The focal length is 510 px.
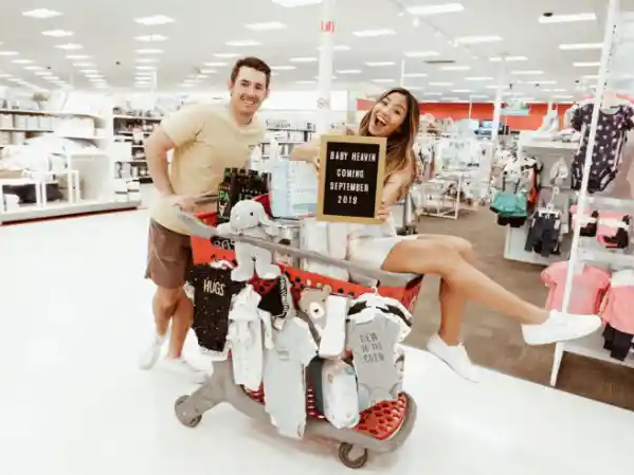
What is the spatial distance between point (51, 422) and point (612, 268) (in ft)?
10.4

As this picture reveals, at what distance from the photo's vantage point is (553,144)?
5536 mm

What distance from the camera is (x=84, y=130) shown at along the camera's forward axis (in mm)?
8795

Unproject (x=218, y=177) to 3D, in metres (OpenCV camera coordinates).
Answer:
(-0.47, -0.29, 2.45)

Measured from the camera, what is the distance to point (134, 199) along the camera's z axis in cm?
909

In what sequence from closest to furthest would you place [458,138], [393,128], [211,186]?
[393,128] → [211,186] → [458,138]

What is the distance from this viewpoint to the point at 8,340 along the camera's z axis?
3.21 metres

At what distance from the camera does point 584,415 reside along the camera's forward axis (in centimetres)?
265

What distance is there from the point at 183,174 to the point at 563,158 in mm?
4827

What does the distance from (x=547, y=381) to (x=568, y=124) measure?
4.14 meters

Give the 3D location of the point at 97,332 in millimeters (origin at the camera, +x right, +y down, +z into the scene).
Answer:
(-1457, 634, 3394)

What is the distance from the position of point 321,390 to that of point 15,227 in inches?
256

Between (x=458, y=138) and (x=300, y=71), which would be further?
(x=300, y=71)

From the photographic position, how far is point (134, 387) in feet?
8.83

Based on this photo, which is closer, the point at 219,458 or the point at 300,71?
the point at 219,458

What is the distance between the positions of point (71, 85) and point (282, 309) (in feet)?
84.0

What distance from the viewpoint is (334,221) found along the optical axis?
1.78m

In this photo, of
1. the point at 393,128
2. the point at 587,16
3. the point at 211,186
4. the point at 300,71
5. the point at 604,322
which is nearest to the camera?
the point at 393,128

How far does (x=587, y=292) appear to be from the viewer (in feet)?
10.0

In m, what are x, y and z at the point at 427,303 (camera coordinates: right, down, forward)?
(0.96, 0.57, 4.43)

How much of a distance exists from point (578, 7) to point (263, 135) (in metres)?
8.10

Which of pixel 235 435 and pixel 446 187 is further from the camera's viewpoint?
pixel 446 187

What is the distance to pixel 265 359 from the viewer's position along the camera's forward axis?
80.5 inches
